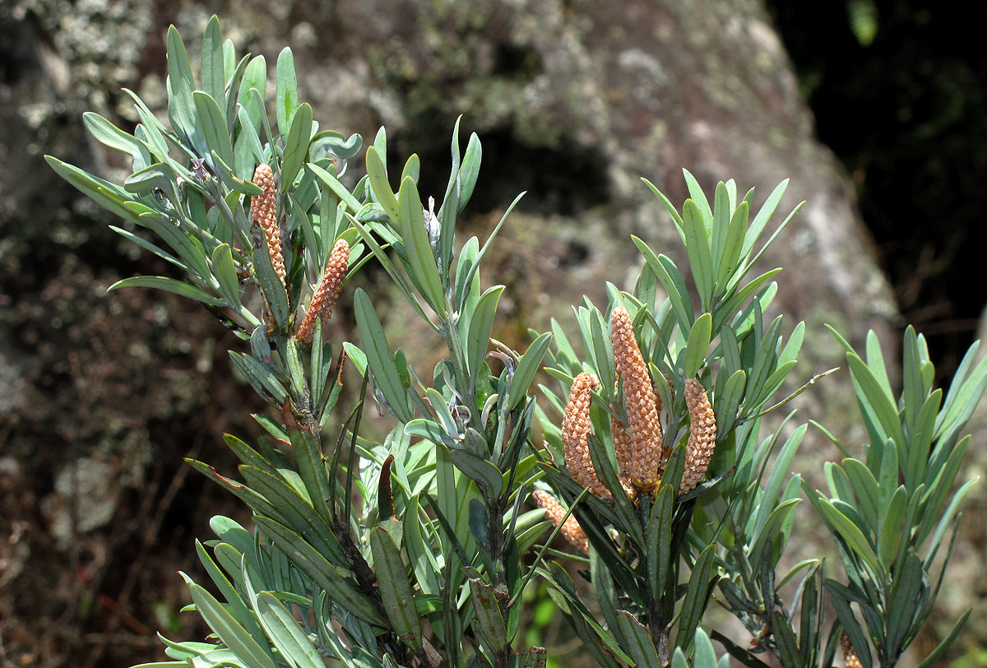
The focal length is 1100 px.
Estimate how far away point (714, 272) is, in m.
0.249
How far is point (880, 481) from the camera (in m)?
0.273
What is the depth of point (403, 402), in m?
0.243
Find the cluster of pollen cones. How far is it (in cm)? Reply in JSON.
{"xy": [632, 433], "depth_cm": 24.2}
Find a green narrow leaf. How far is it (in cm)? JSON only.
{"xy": [419, 246], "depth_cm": 22.8}
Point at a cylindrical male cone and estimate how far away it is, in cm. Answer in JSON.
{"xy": [637, 402], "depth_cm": 23.9}
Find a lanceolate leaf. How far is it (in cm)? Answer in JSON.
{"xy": [320, 570], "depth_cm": 23.8}
